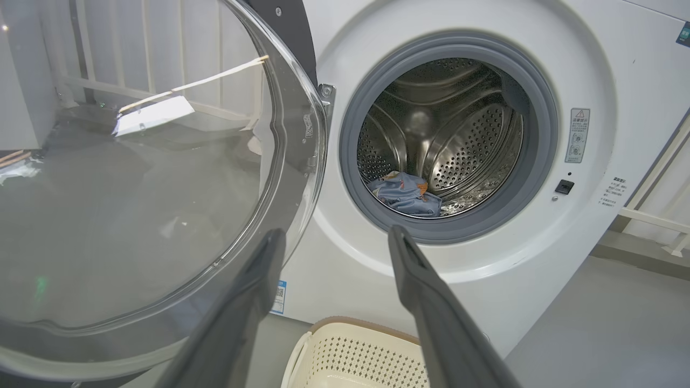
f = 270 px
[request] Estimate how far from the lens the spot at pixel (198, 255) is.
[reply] Around 29.3 cm
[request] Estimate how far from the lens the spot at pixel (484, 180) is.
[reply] Around 72.8 cm
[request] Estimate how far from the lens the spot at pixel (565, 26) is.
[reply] Around 32.6 cm
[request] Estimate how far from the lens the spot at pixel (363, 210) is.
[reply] Around 48.1 cm
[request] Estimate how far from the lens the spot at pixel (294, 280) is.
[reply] Around 54.6 cm
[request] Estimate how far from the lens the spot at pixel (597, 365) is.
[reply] Around 66.3 cm
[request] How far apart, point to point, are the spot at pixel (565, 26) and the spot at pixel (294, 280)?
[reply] Around 60.3 cm
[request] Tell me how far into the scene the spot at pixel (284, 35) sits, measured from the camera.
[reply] Around 26.9 cm
